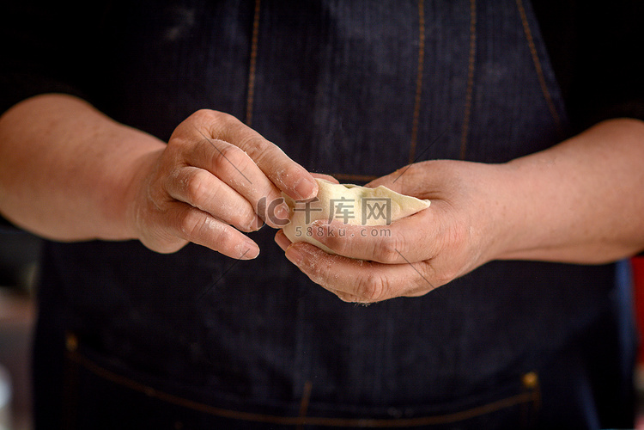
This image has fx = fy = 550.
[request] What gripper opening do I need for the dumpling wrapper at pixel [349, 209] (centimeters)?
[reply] About 4.1 cm.
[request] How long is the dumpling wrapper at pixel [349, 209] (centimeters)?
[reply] close to 8.5 cm
